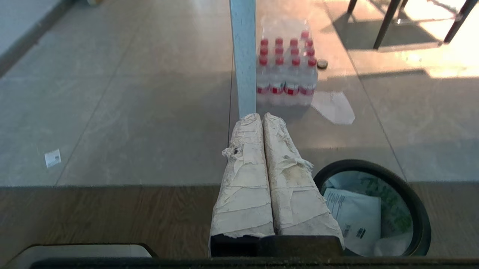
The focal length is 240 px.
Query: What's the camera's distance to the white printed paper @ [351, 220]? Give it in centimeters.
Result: 55.6 cm
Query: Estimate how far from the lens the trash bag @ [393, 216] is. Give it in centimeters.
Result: 53.2 cm
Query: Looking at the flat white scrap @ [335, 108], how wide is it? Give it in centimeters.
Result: 16.8 cm
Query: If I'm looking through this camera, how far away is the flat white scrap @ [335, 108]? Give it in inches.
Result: 41.1 in
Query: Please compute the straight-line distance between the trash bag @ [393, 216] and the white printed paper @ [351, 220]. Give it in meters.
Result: 0.087 m
